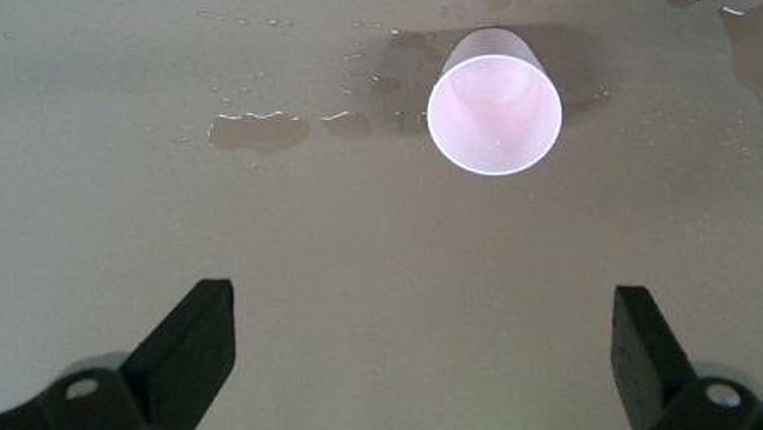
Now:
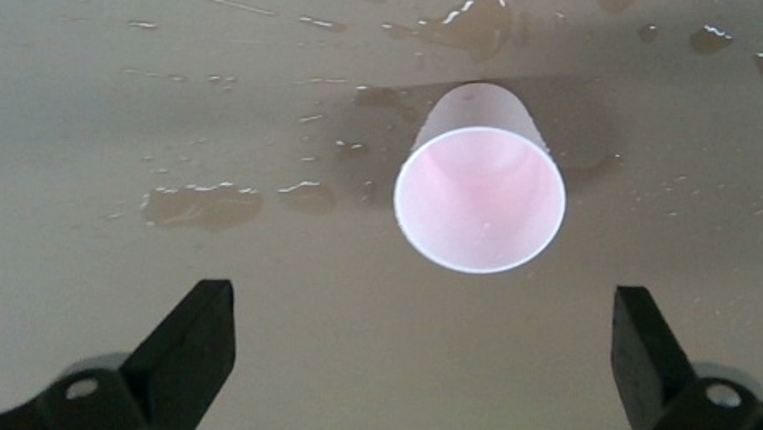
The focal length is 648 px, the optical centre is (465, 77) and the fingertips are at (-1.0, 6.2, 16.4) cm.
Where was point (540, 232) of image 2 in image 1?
[542, 143]
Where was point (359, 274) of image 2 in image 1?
[387, 190]
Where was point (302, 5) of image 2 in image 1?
out of view
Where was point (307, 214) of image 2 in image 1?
[346, 138]
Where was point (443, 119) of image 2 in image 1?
[465, 53]
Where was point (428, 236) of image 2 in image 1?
[451, 146]
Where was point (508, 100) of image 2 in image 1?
[517, 41]
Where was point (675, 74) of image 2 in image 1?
[655, 24]
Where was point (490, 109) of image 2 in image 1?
[503, 45]
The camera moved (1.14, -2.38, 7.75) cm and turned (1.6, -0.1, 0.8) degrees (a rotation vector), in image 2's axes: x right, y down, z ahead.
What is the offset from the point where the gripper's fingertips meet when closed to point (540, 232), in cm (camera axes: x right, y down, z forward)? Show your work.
Same point in image 1: (542, 143)
Lens distortion: small
With the camera's turn undone = (542, 143) rotated by (-1.6, 0.1, -0.8) degrees = (544, 160)
Parallax in y = 160 - 232 = -72 px
Pixels from centre = 160 - 77 = 83 px
Depth = (focal length · move down - pixels from centre · move ahead) / parallax = (648 · (-2.38) - 83 · 7.75) / (-72) = (-1542.24 - 643.25) / (-72) = -2185.49 / (-72) = 30.4 cm
Right of the camera = (x - centre x) · depth / focal length = (540 - 465) · 30.4 / 648 = 3.5 cm
Down from the camera = (y - centre y) · depth / focal length = (232 - 77) · 30.4 / 648 = 7.3 cm
From the fingertips = (right, down, depth) - fingertips = (3.5, 7.3, 30.4) - (-1.0, 6.2, 16.4) = (4.5, 1.1, 14.0) cm
Between the fingers? no
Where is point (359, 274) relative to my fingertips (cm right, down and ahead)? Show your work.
Same point in image 1: (387, 190)
Lens distortion: small
With the camera's turn undone = (387, 190) rotated by (-1.6, 0.1, -0.8) degrees = (389, 210)
Parallax in y = 210 - 274 = -64 px
Pixels from centre = 210 - 77 = 133 px
Depth = (focal length · move down - pixels from centre · move ahead) / parallax = (648 · (-2.38) - 133 · 7.75) / (-64) = (-1542.24 - 1030.75) / (-64) = -2572.99 / (-64) = 40.2 cm
Right of the camera = (x - centre x) · depth / focal length = (359 - 465) · 40.2 / 648 = -6.6 cm
Down from the camera = (y - centre y) · depth / focal length = (274 - 77) · 40.2 / 648 = 12.2 cm
From the fingertips = (right, down, depth) - fingertips = (-6.6, 12.2, 40.2) - (-1.0, 6.2, 16.4) = (-5.6, 6.0, 23.8) cm
Between the fingers? no
